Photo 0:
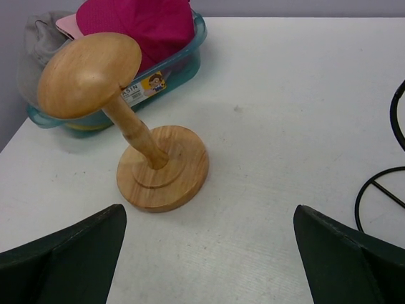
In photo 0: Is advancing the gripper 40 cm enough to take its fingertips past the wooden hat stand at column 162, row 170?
Yes.
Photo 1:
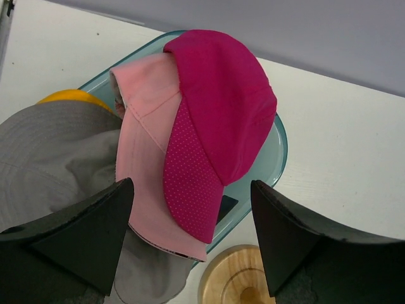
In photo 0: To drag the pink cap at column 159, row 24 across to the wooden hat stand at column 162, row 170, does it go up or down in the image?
down
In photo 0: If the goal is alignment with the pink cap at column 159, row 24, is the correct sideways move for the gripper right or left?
left
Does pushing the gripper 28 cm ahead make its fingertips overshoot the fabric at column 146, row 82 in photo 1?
Yes.
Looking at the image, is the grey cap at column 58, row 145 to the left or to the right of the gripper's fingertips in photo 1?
left
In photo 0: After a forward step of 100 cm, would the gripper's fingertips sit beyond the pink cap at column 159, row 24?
Yes.
